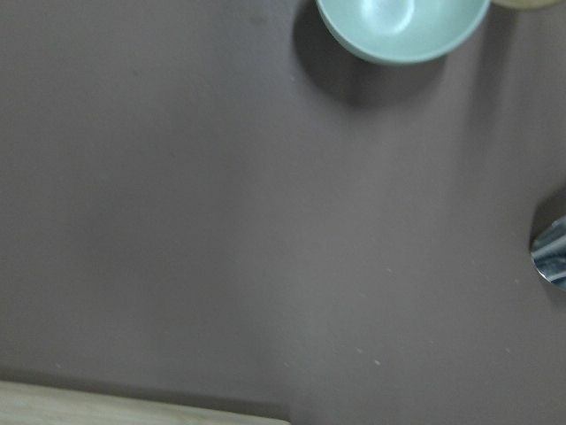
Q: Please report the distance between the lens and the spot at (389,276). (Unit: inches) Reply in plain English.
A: The depth is 13.9 in.
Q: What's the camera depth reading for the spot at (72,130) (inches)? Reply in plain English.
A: Somewhere near 13.2 in.
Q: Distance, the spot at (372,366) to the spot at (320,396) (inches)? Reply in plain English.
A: roughly 2.1 in
